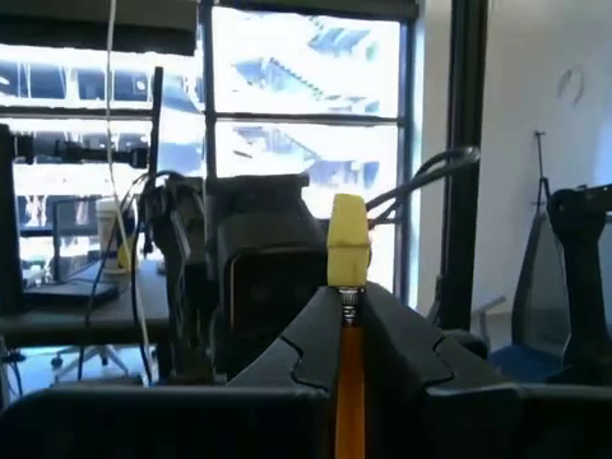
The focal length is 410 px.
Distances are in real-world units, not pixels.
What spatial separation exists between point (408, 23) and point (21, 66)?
2865 millimetres

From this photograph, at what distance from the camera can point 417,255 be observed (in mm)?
3231

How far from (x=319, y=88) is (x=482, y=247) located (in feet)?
5.998

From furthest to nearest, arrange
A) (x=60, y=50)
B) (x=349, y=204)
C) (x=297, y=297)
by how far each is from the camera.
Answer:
(x=60, y=50), (x=297, y=297), (x=349, y=204)

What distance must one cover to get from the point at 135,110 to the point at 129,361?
5.722 ft

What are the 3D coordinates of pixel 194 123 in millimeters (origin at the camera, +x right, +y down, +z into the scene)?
(-841, -801, 3102)

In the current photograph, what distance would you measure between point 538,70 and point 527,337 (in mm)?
2441

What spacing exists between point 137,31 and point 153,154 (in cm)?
240.5

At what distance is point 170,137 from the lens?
3079 millimetres

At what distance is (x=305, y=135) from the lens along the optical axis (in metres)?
3.330

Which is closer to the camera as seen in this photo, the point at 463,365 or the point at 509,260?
the point at 463,365

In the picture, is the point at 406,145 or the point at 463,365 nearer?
the point at 463,365

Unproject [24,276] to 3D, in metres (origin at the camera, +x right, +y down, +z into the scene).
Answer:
(-0.611, 0.101, 0.882)

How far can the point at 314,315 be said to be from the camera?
0.085 metres

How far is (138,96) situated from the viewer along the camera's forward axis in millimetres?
2958

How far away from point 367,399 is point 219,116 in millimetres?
3286

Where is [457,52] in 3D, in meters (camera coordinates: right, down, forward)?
(0.186, -0.218, 0.510)

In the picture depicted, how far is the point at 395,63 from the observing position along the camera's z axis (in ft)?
10.970

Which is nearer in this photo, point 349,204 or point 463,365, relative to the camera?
point 463,365

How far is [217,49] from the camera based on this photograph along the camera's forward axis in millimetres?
3098

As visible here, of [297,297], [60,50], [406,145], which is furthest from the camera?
[406,145]

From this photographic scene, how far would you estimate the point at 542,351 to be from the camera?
162.6 cm

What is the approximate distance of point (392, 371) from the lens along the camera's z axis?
6.9cm
